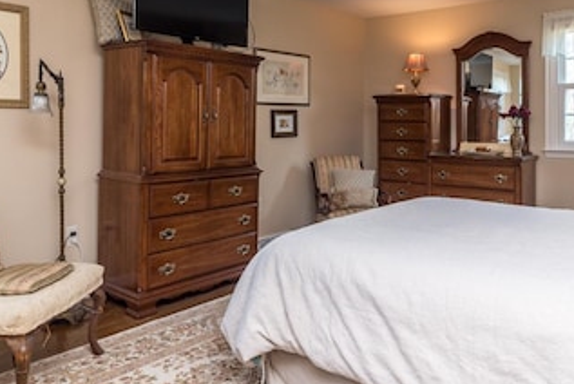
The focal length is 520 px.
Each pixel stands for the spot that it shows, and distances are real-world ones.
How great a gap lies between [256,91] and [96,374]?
2.39m

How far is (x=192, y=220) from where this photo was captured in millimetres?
3619

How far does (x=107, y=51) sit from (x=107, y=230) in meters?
1.19

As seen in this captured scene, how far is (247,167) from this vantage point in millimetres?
3980

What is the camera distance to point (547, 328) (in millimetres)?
1444

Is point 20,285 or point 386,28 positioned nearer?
point 20,285

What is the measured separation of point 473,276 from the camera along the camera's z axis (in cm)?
167

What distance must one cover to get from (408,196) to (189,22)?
264cm

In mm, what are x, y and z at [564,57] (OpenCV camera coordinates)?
(2471, -1198, 4354)

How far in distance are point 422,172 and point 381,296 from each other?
3.27 metres

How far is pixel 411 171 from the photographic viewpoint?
4.97 metres

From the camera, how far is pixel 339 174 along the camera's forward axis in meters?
4.93

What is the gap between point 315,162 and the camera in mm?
5079

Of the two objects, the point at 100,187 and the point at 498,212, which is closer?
the point at 498,212

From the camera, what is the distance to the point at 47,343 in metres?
3.06

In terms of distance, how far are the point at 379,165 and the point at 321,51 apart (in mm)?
1303

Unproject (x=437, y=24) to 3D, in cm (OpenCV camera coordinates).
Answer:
(156, -173, 510)

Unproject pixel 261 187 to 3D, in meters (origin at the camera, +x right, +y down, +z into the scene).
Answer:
(-0.21, -0.06, 4.83)

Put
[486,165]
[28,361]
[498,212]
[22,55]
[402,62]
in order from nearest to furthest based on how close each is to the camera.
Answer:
[28,361], [498,212], [22,55], [486,165], [402,62]

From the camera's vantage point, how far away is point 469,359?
1.59 m

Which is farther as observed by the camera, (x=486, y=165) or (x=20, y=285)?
(x=486, y=165)

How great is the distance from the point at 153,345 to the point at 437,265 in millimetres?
1763

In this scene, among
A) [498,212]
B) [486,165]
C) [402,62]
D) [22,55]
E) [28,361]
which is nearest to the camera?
[28,361]
